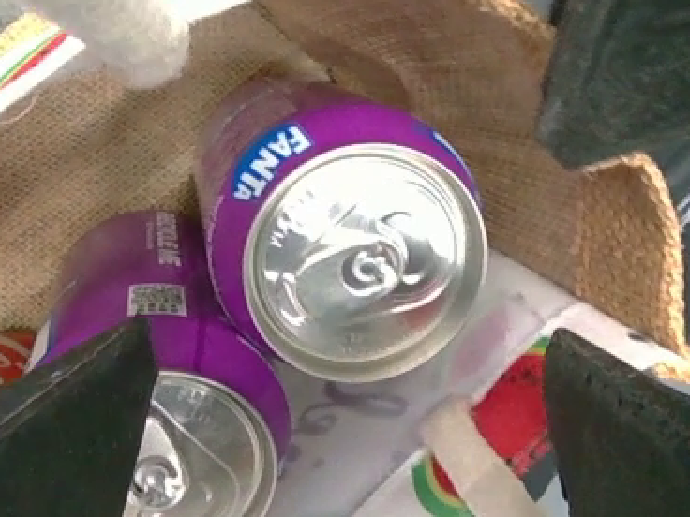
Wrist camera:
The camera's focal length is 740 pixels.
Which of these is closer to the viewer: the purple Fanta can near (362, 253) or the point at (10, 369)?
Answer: the purple Fanta can near (362, 253)
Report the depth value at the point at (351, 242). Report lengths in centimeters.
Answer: ~15.3 cm
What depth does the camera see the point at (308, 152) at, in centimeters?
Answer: ~14.9 cm
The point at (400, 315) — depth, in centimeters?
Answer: ~16.0 cm
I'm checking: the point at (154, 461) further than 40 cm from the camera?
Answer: no
